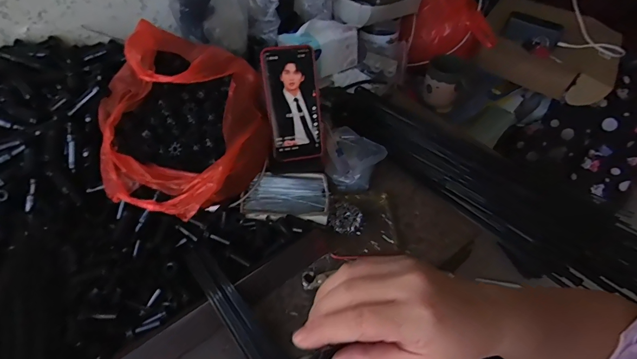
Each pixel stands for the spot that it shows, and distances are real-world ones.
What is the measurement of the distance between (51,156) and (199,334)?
305 millimetres

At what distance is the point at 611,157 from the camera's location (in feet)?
3.797

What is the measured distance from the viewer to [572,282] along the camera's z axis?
0.530 meters

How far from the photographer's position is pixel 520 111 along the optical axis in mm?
1287

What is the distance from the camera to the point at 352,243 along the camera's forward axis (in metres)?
0.550

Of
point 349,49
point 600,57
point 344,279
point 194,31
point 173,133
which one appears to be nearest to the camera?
point 344,279

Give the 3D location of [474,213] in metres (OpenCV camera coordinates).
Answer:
(0.243, 0.054, 0.593)

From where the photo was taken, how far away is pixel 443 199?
616 millimetres

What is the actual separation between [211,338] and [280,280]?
0.110 metres

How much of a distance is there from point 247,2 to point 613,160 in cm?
114.8

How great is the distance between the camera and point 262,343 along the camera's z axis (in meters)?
0.441

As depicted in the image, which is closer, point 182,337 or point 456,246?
point 182,337

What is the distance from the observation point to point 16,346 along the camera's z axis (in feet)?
1.287

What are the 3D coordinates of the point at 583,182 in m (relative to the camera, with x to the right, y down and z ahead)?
(0.872, 0.010, 1.251)

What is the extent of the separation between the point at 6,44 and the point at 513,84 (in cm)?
110.6

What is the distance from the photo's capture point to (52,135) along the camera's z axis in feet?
1.683

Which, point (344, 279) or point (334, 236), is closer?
point (344, 279)

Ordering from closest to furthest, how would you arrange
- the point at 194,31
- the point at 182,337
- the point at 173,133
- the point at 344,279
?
the point at 344,279 < the point at 182,337 < the point at 173,133 < the point at 194,31

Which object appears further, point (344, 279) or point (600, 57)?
point (600, 57)

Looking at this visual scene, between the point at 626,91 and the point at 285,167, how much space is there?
1.120 m

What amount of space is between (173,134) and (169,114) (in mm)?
29

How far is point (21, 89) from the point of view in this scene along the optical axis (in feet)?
1.808

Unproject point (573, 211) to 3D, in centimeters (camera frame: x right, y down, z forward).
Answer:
(37.6, 4.7, 56.0)
